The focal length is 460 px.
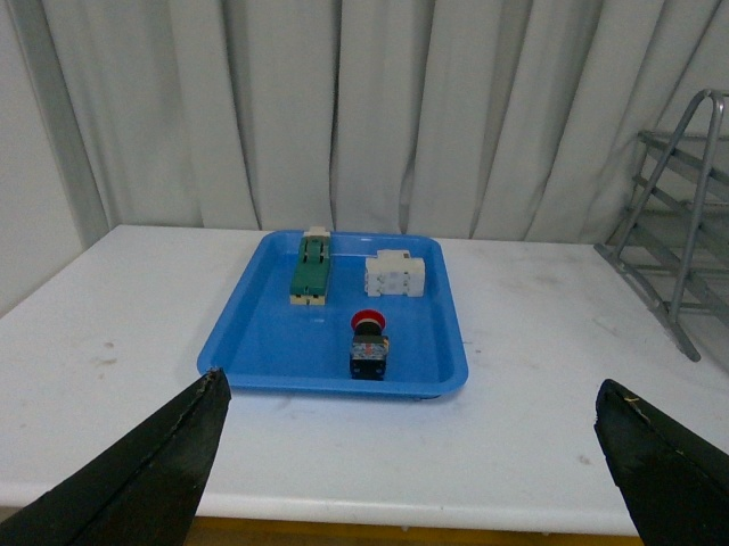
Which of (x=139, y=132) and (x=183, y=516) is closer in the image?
(x=183, y=516)

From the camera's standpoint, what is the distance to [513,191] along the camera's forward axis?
689mm

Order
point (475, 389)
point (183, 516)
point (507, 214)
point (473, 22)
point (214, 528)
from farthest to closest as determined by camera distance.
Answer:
1. point (507, 214)
2. point (473, 22)
3. point (475, 389)
4. point (214, 528)
5. point (183, 516)

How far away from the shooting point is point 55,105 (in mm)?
625

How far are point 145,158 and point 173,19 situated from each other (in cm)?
20.4

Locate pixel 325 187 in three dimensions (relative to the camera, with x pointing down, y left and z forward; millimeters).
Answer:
(-143, 60, 705)

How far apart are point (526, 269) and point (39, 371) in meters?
0.63

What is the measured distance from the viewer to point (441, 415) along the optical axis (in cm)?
43.7

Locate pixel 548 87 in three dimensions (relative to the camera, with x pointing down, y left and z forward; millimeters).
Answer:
(-261, -249, 611)

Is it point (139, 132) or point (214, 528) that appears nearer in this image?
point (214, 528)

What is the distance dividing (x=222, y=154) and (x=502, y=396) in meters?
0.51

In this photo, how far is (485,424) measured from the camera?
16.84 inches

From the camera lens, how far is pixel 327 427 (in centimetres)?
42.1

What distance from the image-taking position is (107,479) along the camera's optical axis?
2.63 inches

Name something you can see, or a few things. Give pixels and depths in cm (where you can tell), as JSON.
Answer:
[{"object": "white table", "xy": [547, 374], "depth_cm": 48.7}, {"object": "blue tray", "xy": [273, 336], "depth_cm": 53.1}, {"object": "green-topped block", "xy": [310, 266], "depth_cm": 60.9}, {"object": "white component", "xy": [395, 274], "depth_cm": 58.5}, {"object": "button", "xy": [370, 340], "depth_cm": 46.5}, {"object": "rack", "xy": [671, 228]}]

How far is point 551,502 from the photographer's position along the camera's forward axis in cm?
36.0

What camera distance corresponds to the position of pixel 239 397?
17.74 inches

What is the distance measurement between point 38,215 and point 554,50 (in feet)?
2.35
